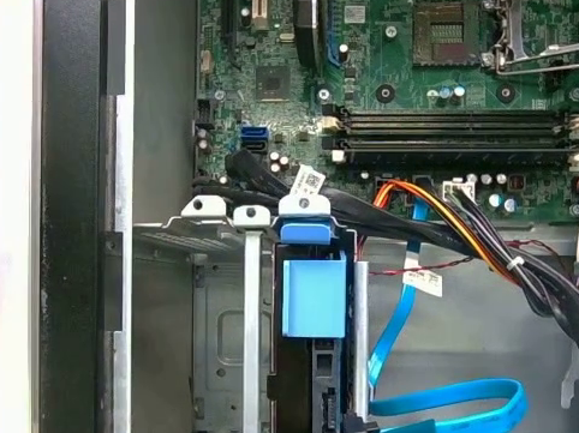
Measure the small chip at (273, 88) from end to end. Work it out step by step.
Physical size ~ 2.2 cm
Endpoints: (273, 66), (273, 101)
Size in the image = 101 - 66 = 35 px
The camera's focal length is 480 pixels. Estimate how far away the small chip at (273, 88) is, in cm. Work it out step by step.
Distance = focal length * physical size / size in the image = 480 * 2.2 / 35 = 30.2 cm
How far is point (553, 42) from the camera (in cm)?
29.3
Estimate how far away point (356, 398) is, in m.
0.170
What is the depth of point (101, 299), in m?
0.149
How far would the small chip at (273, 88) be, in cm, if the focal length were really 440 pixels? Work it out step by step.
Distance = focal length * physical size / size in the image = 440 * 2.2 / 35 = 27.7 cm
